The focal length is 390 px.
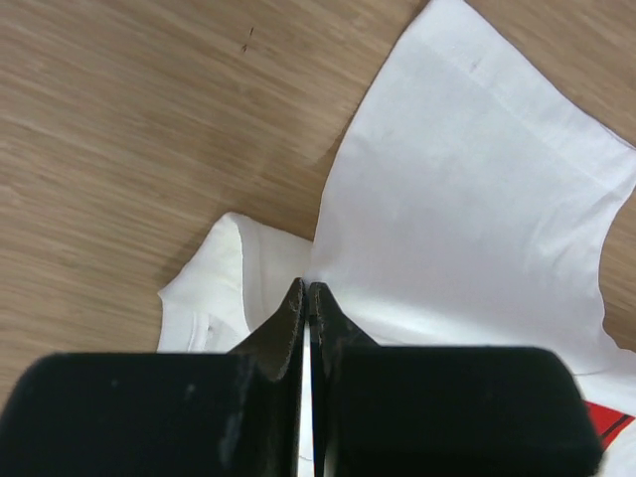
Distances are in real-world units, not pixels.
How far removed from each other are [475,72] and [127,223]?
211mm

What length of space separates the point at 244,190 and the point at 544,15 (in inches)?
7.27

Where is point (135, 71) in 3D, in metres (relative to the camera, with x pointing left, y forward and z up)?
(0.090, 0.190, 0.083)

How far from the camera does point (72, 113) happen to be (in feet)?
0.638

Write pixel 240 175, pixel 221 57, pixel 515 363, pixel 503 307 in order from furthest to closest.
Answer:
pixel 503 307, pixel 240 175, pixel 221 57, pixel 515 363

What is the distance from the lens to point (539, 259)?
0.856 ft

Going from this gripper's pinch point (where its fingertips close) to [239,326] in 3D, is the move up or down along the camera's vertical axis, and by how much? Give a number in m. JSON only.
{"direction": "down", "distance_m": 0.037}

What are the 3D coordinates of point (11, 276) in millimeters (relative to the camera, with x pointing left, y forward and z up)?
(180, 226, -21)

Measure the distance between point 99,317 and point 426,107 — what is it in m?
0.235

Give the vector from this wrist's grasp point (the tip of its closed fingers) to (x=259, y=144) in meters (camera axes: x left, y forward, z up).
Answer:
(0.029, 0.063, 0.071)

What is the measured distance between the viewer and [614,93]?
226mm

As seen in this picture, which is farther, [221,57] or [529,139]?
[529,139]

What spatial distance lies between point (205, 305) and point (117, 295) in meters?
0.054

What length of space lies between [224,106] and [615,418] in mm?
415

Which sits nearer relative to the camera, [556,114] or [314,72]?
[314,72]

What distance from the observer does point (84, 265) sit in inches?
9.03

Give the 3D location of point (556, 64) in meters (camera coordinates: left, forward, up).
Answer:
(-0.131, 0.214, 0.098)

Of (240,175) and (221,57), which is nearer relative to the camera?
(221,57)

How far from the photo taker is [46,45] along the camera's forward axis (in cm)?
18.1

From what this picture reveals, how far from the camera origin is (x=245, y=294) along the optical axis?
23.0cm

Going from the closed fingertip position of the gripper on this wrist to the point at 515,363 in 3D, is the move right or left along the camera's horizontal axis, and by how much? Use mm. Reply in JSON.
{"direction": "right", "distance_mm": 20}

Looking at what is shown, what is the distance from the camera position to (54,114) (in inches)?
7.62

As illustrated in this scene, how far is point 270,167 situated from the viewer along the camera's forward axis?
21.9 centimetres

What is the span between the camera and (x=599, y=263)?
0.276 meters

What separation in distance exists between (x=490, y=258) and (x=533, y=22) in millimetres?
136

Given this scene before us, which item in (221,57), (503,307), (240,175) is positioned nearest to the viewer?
(221,57)

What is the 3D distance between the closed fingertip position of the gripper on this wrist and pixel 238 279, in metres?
0.101
